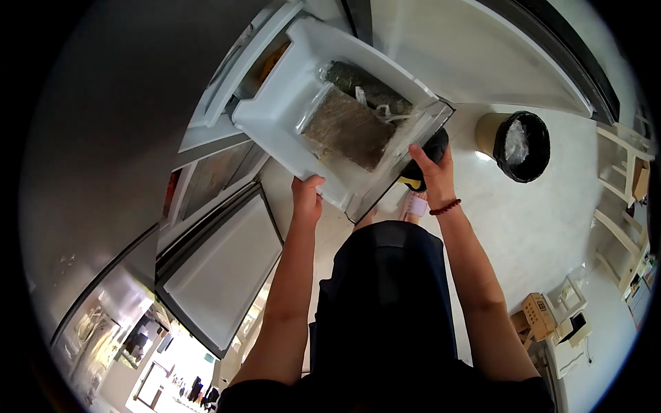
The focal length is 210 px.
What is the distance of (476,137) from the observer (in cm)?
83.0

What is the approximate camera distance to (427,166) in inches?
12.99

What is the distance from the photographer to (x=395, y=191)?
99.1 cm

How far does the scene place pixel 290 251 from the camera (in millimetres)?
394

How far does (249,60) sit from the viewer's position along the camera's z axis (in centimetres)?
27.9

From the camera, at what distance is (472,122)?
0.80 meters

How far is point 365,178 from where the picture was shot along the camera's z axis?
1.806 ft

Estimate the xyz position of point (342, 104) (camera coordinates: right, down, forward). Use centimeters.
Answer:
(0.5, -24.9, 47.3)

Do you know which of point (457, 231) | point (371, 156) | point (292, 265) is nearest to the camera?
point (457, 231)

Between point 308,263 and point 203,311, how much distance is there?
47.7cm

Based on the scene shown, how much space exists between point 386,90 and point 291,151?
28.5 cm

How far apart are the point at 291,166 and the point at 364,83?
11.05 inches

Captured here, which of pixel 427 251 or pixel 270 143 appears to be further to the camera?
pixel 427 251

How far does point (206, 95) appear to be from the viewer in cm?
34.1

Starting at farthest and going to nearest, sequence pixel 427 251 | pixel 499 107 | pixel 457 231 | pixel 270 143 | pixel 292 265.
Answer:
pixel 499 107 → pixel 427 251 → pixel 270 143 → pixel 292 265 → pixel 457 231

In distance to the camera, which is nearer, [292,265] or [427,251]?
[292,265]

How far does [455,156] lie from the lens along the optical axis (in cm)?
87.2

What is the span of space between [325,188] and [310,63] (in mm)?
362

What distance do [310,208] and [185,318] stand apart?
51.8cm

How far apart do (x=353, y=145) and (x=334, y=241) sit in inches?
29.45

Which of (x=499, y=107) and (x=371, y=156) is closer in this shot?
(x=371, y=156)

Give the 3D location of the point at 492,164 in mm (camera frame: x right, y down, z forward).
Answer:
(787, -222, 876)

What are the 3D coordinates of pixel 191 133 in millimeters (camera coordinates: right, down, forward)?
(-281, -140, 312)
